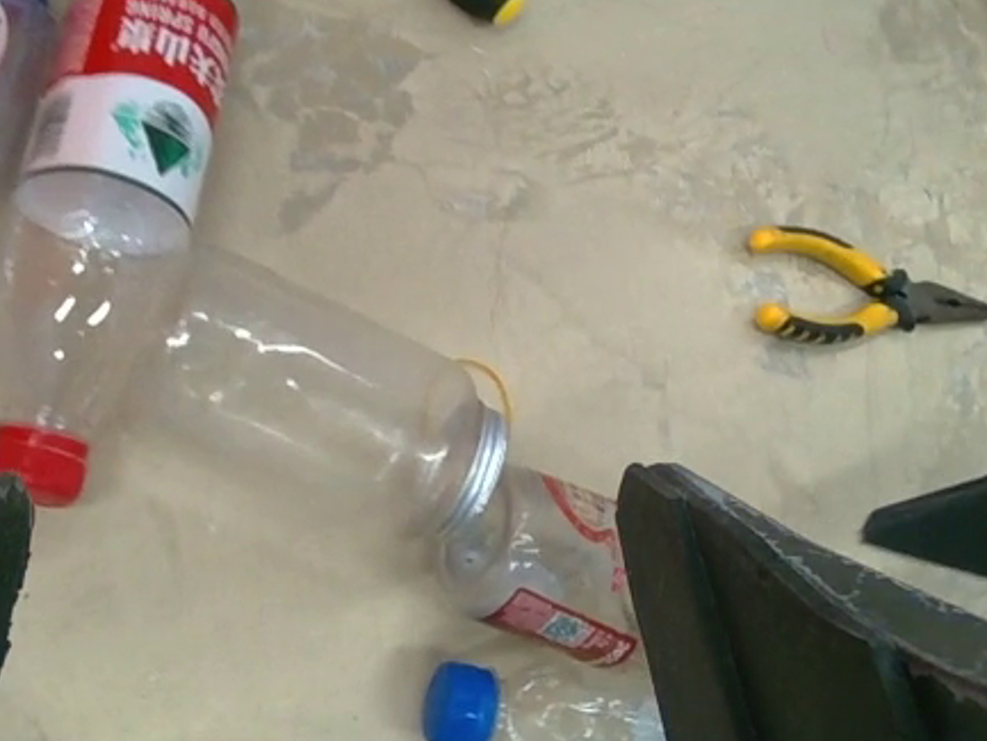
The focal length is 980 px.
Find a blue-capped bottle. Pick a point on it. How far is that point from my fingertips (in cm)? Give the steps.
Where the fingertips would meet: at (340, 482), depth ≈ 14.8 cm
Blue-capped bottle: at (140, 67), depth ≈ 33.7 cm
Ahead = object depth − fingertip depth = 33.7 − 14.8 = 18.9 cm
Right of the fingertips ≈ -7.9 cm
Down from the fingertips ≈ -11.2 cm
Distance = √(ahead² + right² + down²) = √(18.9² + (-7.9)² + (-11.2)²) = 23.3 cm
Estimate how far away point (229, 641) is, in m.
0.35
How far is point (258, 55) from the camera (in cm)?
42.8
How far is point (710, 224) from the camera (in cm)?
48.5
